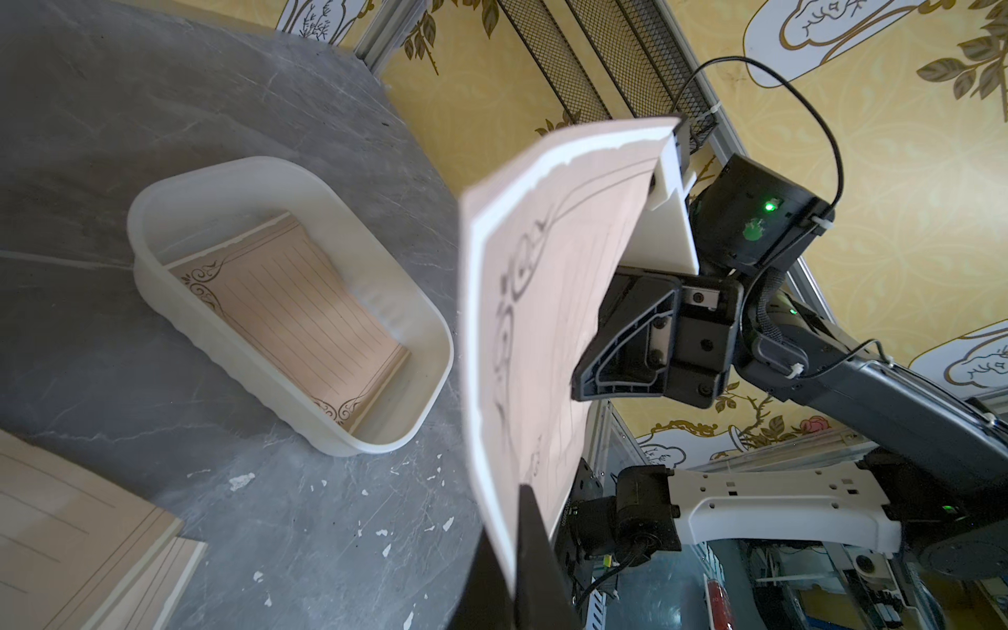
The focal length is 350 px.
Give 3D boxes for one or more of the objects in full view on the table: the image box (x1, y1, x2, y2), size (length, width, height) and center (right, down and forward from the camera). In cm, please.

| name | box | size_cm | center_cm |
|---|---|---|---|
| white plastic basket | [128, 157, 454, 456] | [24.9, 16.6, 6.1] | [-16.3, 0.0, 31.4] |

